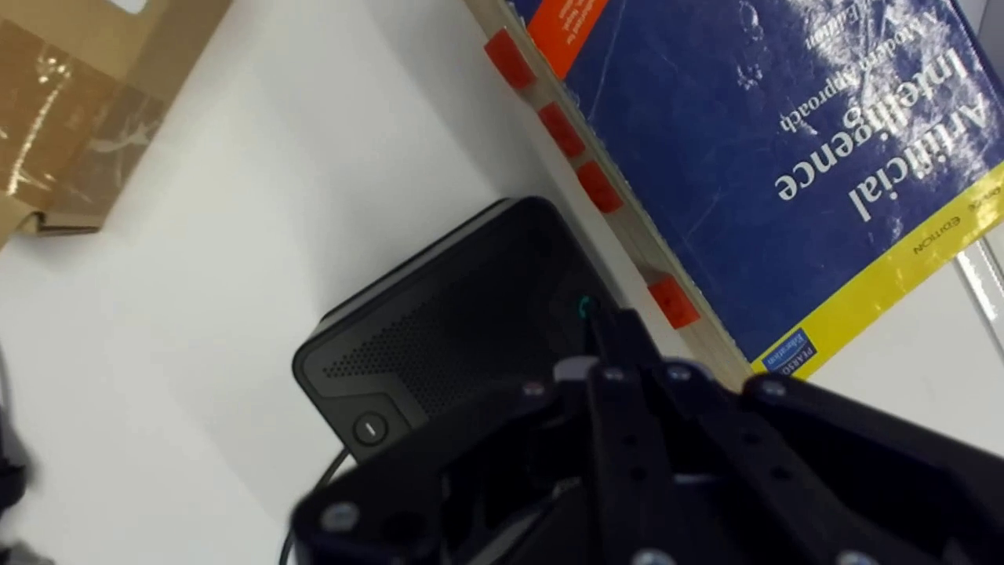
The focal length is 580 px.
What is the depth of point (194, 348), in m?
0.277
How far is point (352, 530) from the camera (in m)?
0.083
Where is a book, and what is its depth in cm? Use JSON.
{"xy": [705, 157], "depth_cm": 26.0}
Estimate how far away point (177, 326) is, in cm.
27.5
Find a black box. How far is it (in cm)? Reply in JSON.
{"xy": [471, 315], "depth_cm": 22.4}
